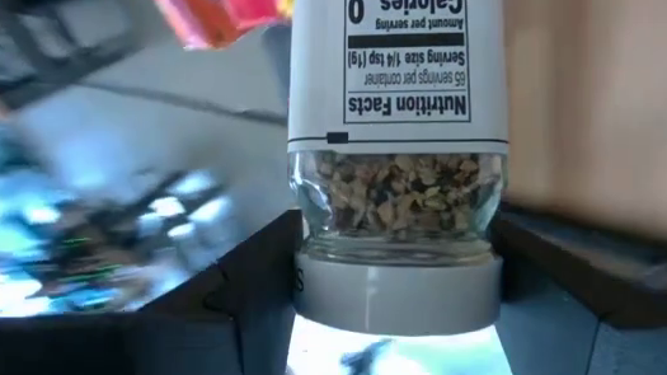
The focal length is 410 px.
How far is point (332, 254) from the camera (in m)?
0.076
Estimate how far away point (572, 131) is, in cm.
28.3
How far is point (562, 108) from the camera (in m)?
0.279
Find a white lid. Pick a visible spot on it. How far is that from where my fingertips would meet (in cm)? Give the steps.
Where the fingertips would meet: pixel (389, 230), depth ~ 11.0 cm
White lid: pixel (366, 299), depth ~ 7.1 cm
Forward = object depth - fingertip depth = 7.1 - 11.0 = -3.9 cm
Right of the fingertips ~ -0.8 cm
Down from the fingertips ~ 0.5 cm
Straight-line distance = sqrt(forward**2 + right**2 + down**2) = sqrt((-3.9)**2 + (-0.8)**2 + 0.5**2) = 4.0 cm
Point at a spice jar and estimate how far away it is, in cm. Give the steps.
Location: (400, 136)
Opposite edges: (290, 130), (507, 130)
Size in pixels = 507 - 290 = 217 px
Real size ~ 4.0 cm
Distance = focal length * real size / size in pixels = 410 * 4.0 / 217 = 7.6 cm
